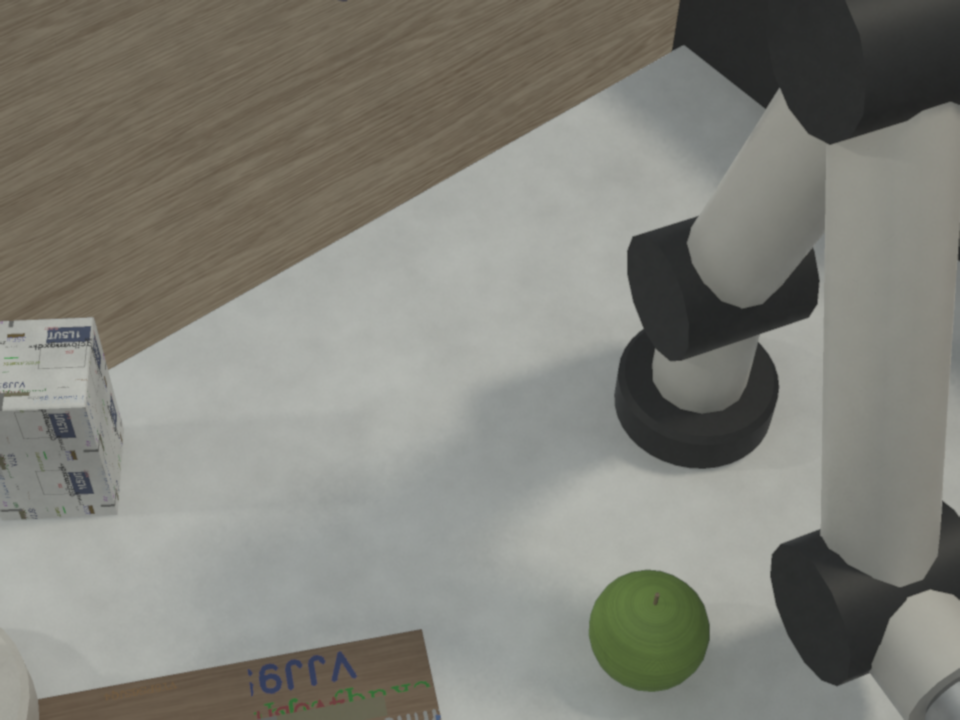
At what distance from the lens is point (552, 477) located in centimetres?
101.1

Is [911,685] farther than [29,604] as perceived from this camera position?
No

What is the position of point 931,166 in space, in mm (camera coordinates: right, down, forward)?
(197, -84, 693)

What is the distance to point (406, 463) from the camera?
101.5 centimetres

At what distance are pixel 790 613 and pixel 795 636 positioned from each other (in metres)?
0.014

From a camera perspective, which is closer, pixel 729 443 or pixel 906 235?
pixel 906 235

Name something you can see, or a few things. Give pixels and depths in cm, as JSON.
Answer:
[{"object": "box", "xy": [57, 422], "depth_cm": 90.4}]

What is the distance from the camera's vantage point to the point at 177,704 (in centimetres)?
90.9

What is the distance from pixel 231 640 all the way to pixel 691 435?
1.008 ft

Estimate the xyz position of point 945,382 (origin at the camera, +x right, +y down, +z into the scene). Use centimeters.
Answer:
(22.3, 1.1, 76.3)

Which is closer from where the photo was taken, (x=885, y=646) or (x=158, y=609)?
(x=885, y=646)

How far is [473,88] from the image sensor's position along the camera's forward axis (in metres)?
2.578

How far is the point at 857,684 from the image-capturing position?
3.049 ft

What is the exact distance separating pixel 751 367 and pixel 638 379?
0.074 meters

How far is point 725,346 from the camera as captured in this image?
0.948 m

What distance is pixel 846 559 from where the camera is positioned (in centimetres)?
81.4

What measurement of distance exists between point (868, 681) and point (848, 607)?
0.147 m

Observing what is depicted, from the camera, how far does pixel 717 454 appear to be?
100.1cm
